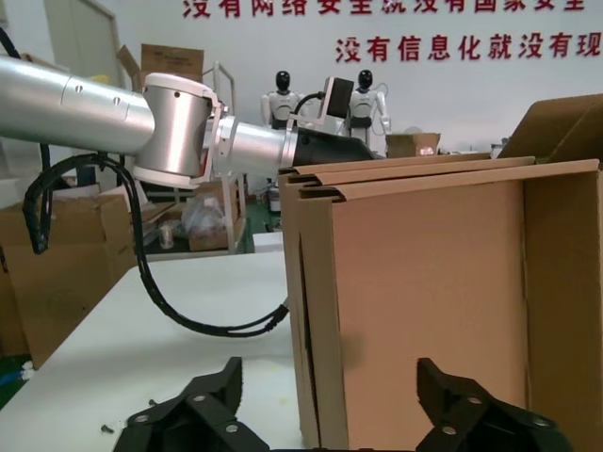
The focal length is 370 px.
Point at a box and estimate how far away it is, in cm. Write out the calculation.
Location: (413, 145)
Opposite edges: (387, 146), (437, 144)
Span in pixels = √((437 − 387)² + (146 − 144)²) = 50 px
Physical span ≈ 37.5 cm
Distance from the camera = focal length × physical span / span in pixels = 370 × 37.5 / 50 = 277.5 cm
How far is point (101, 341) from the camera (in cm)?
51.6
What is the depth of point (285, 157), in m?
0.417
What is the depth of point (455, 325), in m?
0.251
